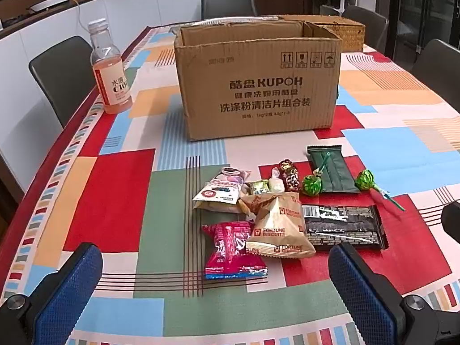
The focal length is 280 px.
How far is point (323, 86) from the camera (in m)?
0.361
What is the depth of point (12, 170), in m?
0.870
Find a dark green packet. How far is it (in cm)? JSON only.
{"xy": [338, 180], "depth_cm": 31.7}
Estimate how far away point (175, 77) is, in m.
0.640
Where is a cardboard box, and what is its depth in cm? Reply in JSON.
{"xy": [257, 77], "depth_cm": 35.0}
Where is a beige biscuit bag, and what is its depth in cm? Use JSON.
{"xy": [279, 232], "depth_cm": 23.1}
